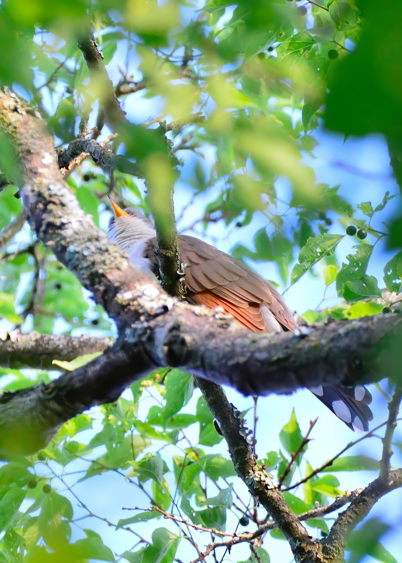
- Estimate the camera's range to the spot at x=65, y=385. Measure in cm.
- 38.4 cm
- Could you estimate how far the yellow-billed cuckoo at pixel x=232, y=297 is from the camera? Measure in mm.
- 674 mm
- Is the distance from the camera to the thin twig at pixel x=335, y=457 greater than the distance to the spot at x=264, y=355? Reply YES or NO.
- YES
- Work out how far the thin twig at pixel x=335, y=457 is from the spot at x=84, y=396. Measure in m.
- 0.236 m
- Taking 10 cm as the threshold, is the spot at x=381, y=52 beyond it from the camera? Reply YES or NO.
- YES
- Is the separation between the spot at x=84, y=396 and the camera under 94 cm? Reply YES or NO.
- YES
